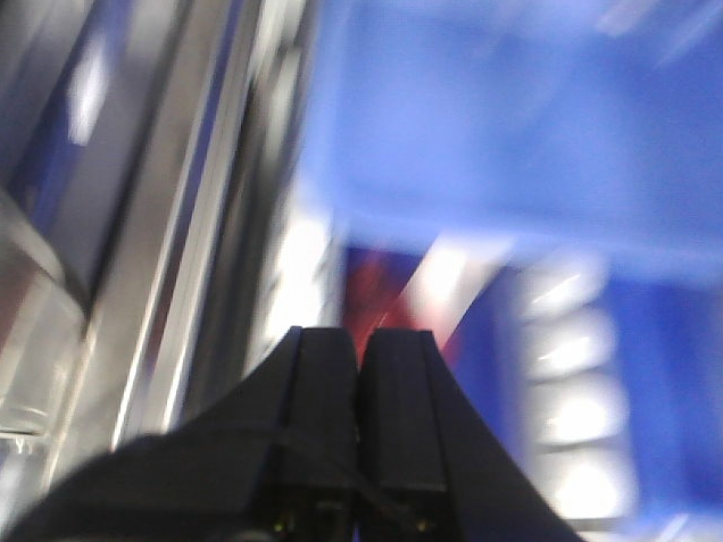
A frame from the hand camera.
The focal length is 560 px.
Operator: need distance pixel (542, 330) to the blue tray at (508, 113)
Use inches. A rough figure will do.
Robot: about 6 inches
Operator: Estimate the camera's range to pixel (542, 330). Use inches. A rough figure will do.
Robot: about 13 inches
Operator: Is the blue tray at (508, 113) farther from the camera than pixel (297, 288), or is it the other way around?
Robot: the blue tray at (508, 113)
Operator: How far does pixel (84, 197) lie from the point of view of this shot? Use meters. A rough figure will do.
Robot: about 0.32 meters
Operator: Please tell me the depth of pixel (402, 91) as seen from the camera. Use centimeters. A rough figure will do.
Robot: about 37 centimeters
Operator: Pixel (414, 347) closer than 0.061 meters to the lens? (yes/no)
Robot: no
